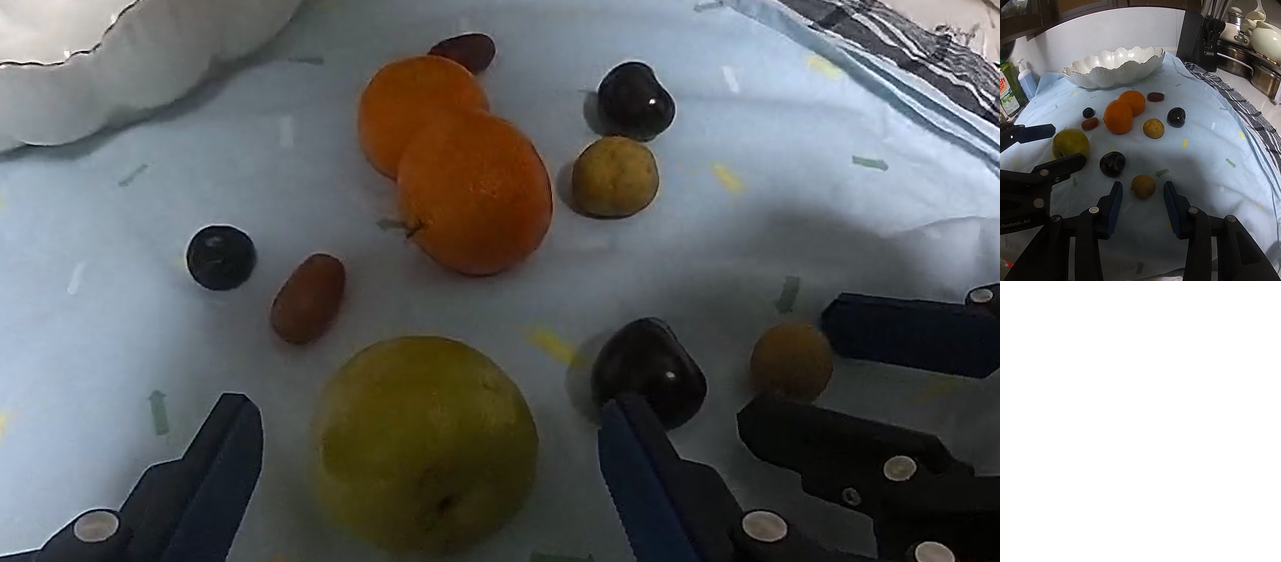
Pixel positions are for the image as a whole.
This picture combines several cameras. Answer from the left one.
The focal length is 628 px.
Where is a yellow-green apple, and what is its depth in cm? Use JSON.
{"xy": [426, 444], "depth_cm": 11.0}
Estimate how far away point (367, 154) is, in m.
0.205
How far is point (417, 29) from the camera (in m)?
0.272
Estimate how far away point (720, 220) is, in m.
0.187
